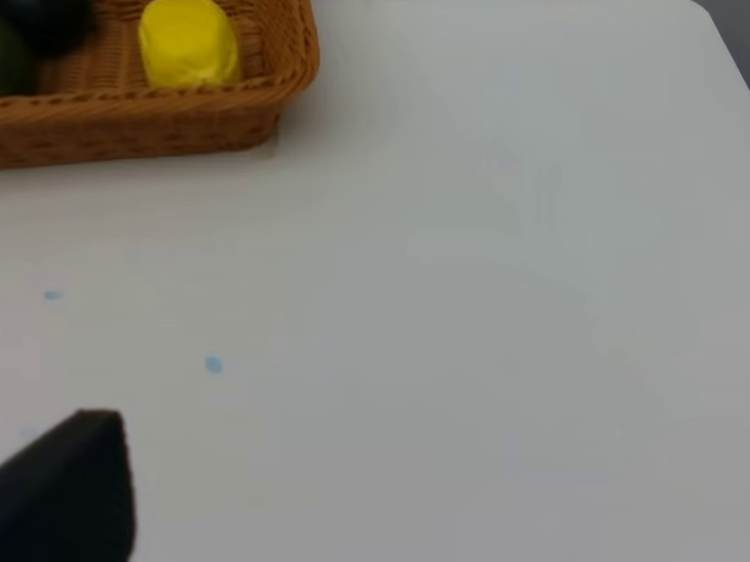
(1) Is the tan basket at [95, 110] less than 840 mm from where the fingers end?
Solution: Yes.
